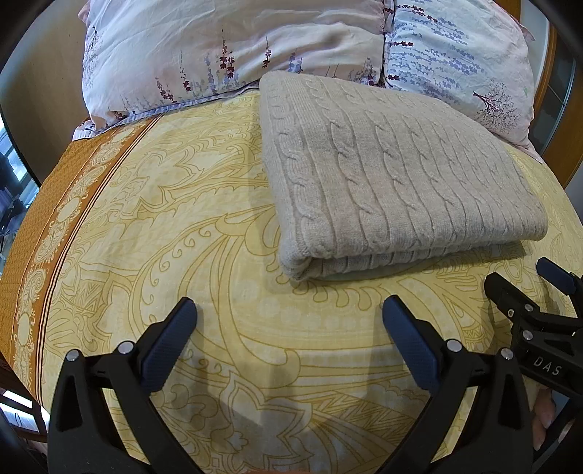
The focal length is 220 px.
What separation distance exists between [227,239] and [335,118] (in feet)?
0.332

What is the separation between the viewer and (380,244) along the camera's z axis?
0.328ft

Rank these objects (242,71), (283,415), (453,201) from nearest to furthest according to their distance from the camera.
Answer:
(283,415) → (453,201) → (242,71)

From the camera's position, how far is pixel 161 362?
0.067 metres

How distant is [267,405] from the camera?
0.086 m

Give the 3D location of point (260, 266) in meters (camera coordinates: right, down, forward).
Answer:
(-0.017, 0.016, 0.129)

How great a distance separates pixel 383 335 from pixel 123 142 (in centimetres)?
36.6

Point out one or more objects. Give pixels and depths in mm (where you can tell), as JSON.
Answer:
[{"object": "yellow patterned bedsheet", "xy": [204, 255], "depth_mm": 131}, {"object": "beige cable-knit sweater", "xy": [394, 171]}]

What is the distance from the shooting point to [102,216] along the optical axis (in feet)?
0.503

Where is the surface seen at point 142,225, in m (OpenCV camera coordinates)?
(-0.113, -0.010, 0.145)

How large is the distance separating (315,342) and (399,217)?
0.247 feet

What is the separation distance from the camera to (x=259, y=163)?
0.181m

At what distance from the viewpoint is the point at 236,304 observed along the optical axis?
4.55 inches

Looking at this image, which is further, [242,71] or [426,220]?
[242,71]

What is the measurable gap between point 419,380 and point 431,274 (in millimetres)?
82

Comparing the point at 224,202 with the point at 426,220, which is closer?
the point at 426,220

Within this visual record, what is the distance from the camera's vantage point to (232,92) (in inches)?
10.59

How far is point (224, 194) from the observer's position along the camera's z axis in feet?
0.526
